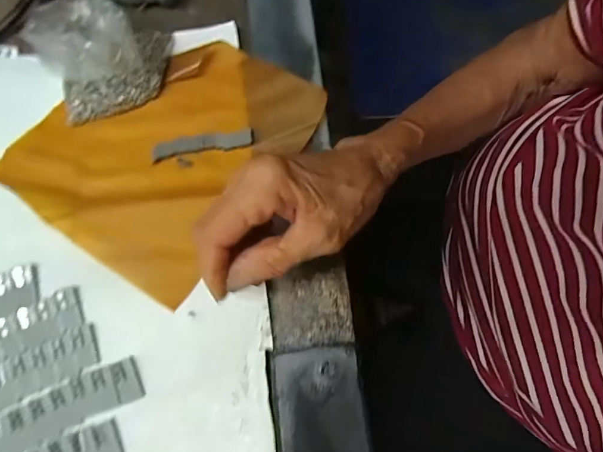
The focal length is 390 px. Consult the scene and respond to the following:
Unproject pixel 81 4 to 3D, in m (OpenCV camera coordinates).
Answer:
(-0.165, -0.166, 0.315)

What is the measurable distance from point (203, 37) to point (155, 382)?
268mm

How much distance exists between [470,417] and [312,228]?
0.306m

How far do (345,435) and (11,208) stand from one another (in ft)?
0.936

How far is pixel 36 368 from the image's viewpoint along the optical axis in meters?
0.264

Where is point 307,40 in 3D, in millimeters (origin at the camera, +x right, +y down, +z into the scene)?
(6, -150, 327)

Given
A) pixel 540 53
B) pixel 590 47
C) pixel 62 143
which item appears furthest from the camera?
pixel 62 143

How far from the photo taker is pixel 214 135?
30.8 centimetres

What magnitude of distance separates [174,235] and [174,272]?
26 millimetres

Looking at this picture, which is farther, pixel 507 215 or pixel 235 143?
pixel 235 143

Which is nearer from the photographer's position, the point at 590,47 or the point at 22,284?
the point at 590,47

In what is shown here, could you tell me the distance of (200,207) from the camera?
28.2 centimetres

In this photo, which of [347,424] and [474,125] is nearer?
[347,424]

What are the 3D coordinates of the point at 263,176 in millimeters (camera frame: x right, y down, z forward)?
(-17, -23, 184)

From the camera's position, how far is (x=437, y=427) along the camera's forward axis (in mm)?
376

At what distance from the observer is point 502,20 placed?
3.423 feet

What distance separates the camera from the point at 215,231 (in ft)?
0.624

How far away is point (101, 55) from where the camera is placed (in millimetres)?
288

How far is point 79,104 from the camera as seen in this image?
0.314m

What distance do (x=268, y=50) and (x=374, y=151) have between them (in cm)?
16.1

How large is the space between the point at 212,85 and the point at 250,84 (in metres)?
0.031

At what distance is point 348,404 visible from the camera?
244mm

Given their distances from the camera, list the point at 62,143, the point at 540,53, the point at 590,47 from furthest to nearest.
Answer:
the point at 62,143, the point at 540,53, the point at 590,47
